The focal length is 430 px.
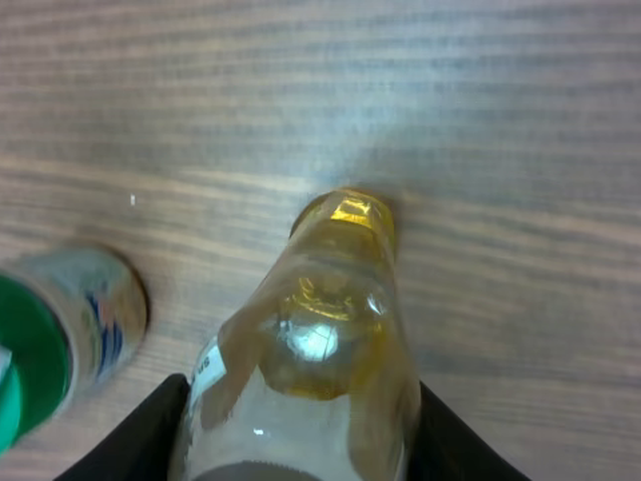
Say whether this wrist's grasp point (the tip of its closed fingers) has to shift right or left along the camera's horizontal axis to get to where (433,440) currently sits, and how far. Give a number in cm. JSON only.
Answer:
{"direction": "right", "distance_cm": 2.2}

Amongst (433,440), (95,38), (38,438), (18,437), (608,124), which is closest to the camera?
(433,440)

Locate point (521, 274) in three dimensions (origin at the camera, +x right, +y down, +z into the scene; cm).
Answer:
(8.7, 1.5, 19.1)

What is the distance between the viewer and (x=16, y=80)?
20.6cm

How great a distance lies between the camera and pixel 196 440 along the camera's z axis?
2.92 inches

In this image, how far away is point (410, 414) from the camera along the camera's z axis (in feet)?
0.264

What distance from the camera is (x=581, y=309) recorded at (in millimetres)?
190

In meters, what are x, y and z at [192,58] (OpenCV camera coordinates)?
(-0.058, -0.083, 0.193)

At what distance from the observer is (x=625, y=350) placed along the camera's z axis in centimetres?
19.1

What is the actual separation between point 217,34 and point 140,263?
11.5 centimetres

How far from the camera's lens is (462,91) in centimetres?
18.1

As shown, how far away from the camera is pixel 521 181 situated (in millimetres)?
184

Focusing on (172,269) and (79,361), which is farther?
(172,269)

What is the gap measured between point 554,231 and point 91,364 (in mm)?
199

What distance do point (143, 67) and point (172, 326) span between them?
126 millimetres

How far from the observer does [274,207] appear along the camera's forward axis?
0.656 ft

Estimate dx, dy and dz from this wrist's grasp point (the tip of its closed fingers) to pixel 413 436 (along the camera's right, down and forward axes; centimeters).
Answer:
(2.1, 0.1, -1.6)

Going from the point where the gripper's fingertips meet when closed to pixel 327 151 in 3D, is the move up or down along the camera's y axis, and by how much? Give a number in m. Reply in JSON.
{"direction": "up", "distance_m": 0.074}

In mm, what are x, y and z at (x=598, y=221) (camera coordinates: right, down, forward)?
(115, -8, 183)

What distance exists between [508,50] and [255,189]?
4.75 inches

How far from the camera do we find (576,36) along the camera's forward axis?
172 mm

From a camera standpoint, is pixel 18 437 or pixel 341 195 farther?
pixel 341 195

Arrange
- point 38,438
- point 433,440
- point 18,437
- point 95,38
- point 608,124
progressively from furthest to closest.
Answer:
1. point 38,438
2. point 95,38
3. point 608,124
4. point 18,437
5. point 433,440

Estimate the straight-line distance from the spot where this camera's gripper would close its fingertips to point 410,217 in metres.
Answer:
0.116

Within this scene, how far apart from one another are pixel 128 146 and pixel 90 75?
0.038m

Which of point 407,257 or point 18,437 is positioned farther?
point 407,257

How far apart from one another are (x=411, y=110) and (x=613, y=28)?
81 millimetres
